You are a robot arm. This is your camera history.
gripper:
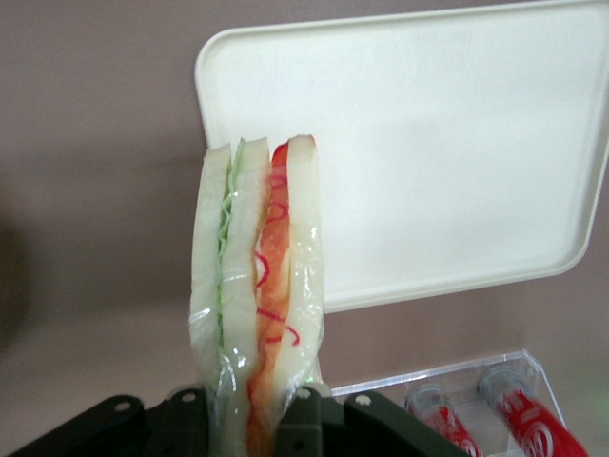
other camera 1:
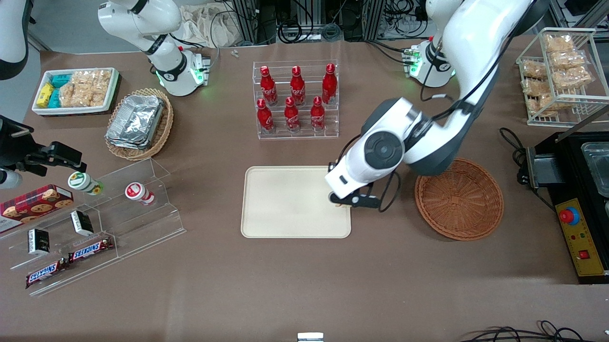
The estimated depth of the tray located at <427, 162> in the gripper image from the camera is 34.9 cm.
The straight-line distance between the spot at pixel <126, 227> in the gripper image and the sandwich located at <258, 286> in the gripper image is 26.1 cm.
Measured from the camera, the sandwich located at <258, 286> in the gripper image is 12.1 cm away.
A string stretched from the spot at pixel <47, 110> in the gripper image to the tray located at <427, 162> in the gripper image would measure 32.6 cm.
